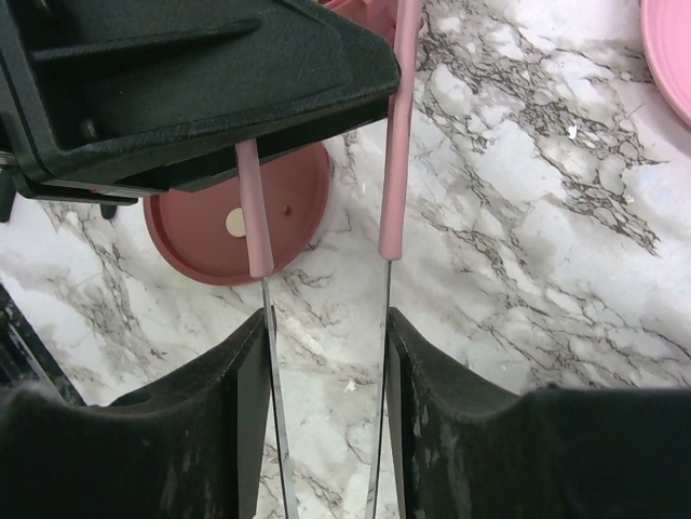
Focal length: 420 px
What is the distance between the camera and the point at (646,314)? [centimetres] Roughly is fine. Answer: 26
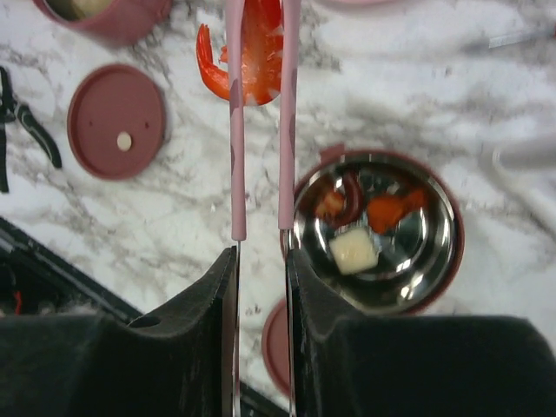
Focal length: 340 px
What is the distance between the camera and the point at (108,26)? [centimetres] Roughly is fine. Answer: 37
